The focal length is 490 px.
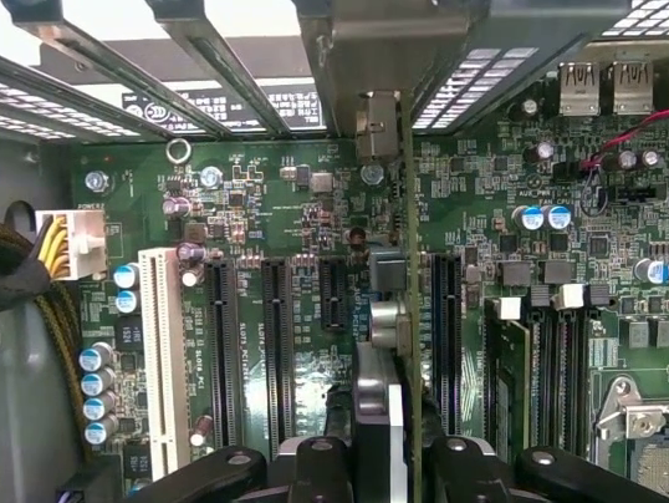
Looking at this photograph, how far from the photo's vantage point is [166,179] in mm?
179

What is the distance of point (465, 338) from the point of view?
0.592ft

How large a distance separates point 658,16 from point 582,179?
6.2cm

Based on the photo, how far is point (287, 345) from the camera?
0.181 metres

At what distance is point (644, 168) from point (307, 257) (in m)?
0.123

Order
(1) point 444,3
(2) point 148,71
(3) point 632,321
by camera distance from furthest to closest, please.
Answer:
(3) point 632,321, (2) point 148,71, (1) point 444,3

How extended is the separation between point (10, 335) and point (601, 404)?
0.207 m

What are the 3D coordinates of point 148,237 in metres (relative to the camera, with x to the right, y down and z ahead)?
(-0.068, -0.005, 0.180)

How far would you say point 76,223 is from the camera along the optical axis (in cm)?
16.1

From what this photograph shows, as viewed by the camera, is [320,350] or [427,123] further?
[320,350]

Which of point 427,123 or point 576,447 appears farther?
point 576,447

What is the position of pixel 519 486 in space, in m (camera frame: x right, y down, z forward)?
(0.037, 0.047, 0.096)

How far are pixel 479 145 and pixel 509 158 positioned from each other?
1.2cm

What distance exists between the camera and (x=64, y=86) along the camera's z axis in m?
0.106

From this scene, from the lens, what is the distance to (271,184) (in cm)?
17.8

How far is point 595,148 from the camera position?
172 mm

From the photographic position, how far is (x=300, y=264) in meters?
0.179

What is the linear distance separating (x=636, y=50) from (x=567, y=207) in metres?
0.055

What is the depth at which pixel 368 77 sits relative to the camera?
0.332 feet

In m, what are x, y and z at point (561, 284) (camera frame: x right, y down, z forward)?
(0.082, 0.012, 0.173)

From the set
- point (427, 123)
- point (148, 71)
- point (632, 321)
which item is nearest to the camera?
point (148, 71)

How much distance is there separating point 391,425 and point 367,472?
1.2 cm

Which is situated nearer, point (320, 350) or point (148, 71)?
point (148, 71)
